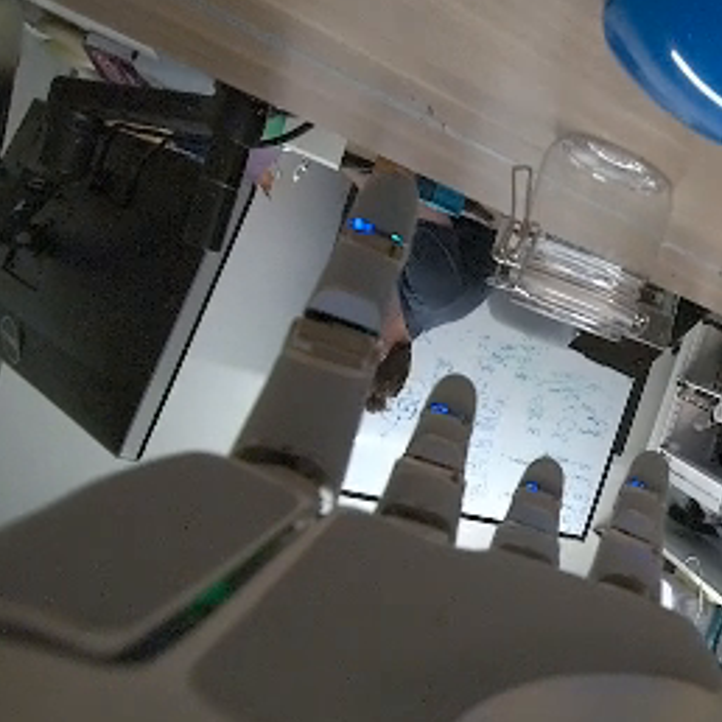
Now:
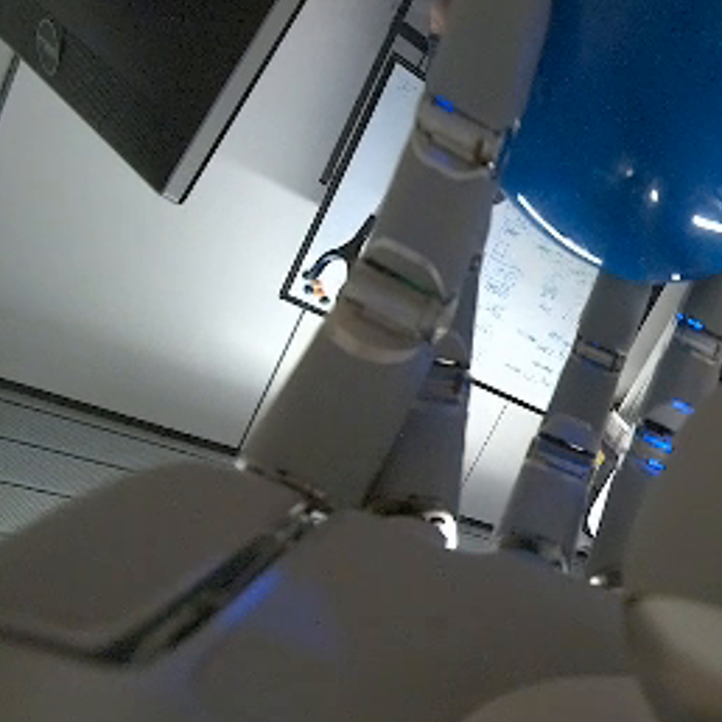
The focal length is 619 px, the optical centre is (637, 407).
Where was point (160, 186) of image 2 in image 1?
[117, 449]
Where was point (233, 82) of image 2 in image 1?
[172, 342]
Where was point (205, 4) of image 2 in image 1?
[140, 278]
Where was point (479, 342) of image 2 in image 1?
[475, 479]
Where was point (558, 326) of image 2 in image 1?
[546, 446]
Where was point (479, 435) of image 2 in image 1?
hidden
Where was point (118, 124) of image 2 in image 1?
[75, 400]
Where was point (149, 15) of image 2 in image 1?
[93, 298]
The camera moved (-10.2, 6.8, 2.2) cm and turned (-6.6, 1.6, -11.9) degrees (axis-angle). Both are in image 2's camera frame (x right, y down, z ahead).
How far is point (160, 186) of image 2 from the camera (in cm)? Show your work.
Same point in image 1: (117, 449)
Lens distortion: small, but non-square pixels can throw off triangulation
Estimated depth ≈ 75.7 cm
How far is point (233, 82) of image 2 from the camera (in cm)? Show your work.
Same point in image 1: (172, 342)
Lens distortion: small, but non-square pixels can throw off triangulation
Estimated depth ≈ 74.9 cm
